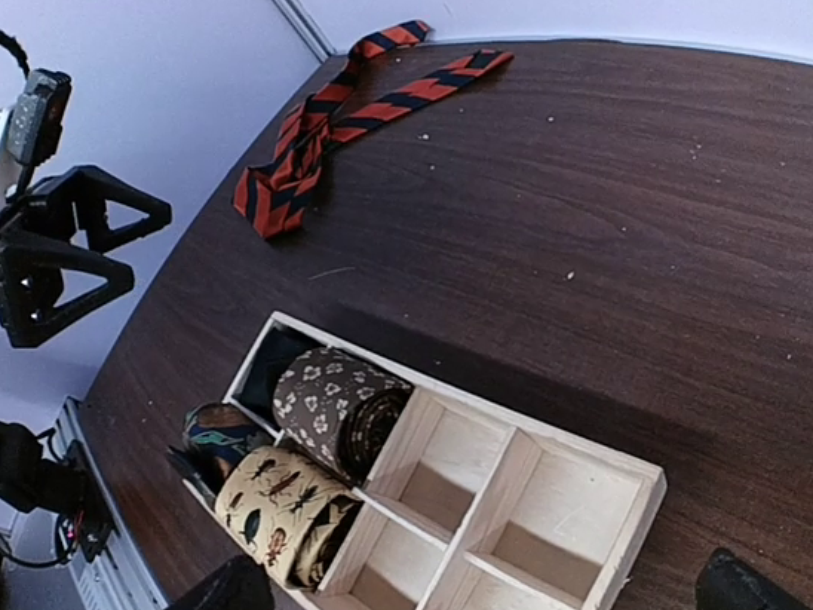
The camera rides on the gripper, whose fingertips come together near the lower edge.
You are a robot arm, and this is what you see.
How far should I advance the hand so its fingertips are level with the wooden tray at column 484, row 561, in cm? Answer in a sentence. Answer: The approach-axis offset between the TCP and the wooden tray at column 484, row 561 is 11.1 centimeters.
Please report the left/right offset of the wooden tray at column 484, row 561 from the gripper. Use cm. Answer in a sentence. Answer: The side offset from the fingertips to the wooden tray at column 484, row 561 works out to 0.4 centimeters to the right.
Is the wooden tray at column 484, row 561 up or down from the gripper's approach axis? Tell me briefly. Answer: Go down.
